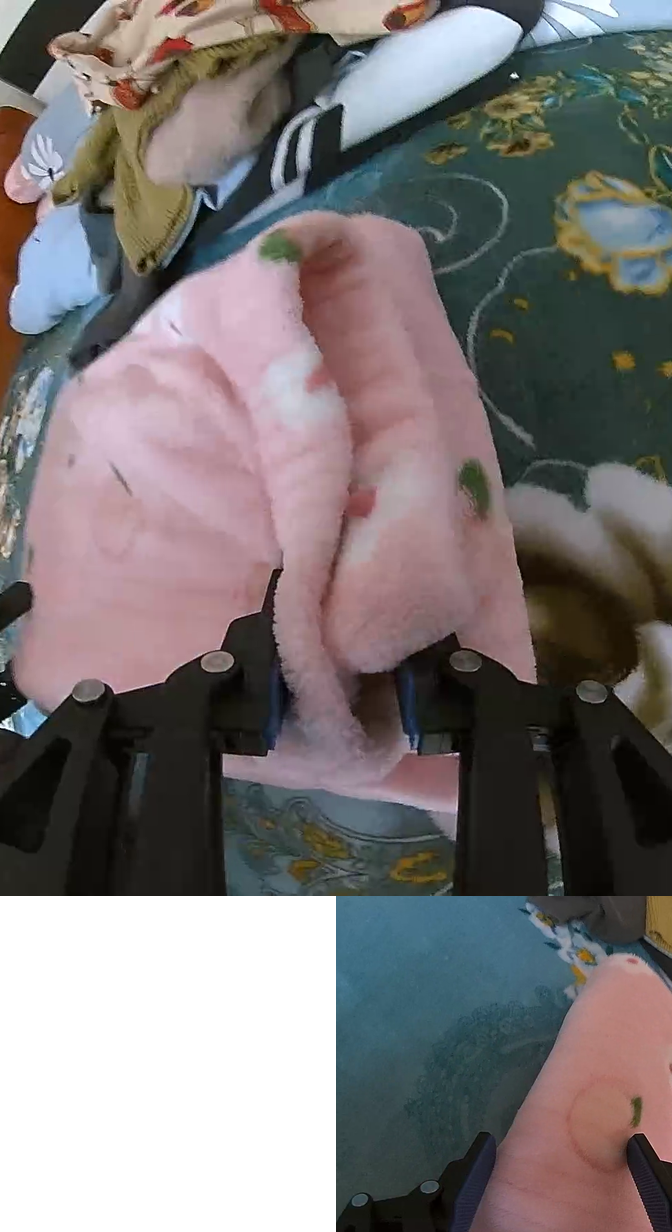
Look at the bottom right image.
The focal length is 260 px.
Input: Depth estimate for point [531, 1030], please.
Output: ~21 cm
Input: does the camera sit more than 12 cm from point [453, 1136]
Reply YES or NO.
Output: YES
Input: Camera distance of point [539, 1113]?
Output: ~11 cm
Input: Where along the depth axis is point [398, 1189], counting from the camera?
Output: ~14 cm
